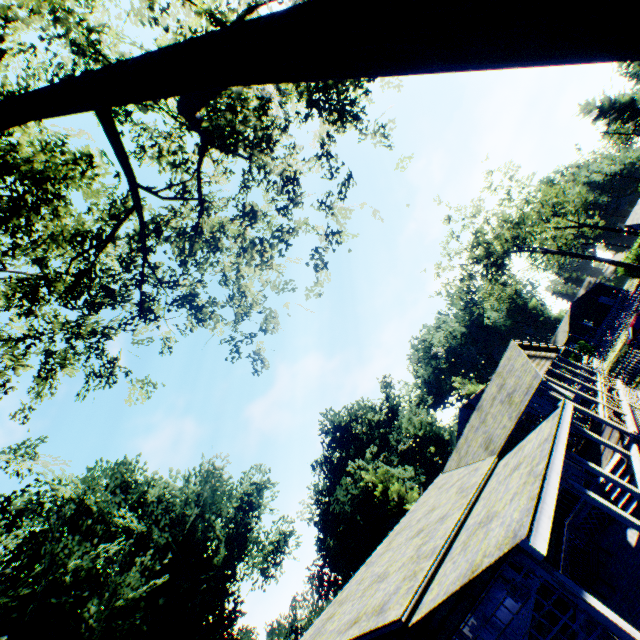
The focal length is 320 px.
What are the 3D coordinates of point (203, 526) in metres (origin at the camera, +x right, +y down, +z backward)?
(-11.67, 20.69, -32.06)

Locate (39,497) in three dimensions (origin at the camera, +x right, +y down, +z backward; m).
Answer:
(-25.35, 16.04, -28.92)

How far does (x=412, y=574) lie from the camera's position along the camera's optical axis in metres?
9.30

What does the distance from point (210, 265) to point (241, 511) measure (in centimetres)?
3255

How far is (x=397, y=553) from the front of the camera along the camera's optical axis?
12477 millimetres

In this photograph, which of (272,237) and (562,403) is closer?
(272,237)

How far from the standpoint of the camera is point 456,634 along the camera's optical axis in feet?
24.0

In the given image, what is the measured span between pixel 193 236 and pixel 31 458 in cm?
3262

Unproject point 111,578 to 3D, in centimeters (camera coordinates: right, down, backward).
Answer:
(-1668, 2067, -2559)

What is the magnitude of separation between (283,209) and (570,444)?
21.1 meters

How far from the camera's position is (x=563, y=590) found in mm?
5910

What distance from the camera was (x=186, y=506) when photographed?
109 ft

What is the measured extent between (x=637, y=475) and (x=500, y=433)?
547cm

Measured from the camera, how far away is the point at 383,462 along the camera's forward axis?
4694 centimetres

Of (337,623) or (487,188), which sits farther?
(487,188)

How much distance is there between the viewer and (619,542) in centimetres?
1157

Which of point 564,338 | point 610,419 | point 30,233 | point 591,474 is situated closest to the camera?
point 30,233

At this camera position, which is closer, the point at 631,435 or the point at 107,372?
the point at 107,372

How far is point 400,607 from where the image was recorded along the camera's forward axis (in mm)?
7910

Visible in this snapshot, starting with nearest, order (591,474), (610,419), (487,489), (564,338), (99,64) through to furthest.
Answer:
(99,64) < (487,489) < (610,419) < (591,474) < (564,338)

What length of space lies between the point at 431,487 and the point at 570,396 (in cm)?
2988

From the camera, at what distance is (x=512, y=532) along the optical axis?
6477 mm

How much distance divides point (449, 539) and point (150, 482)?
3210cm
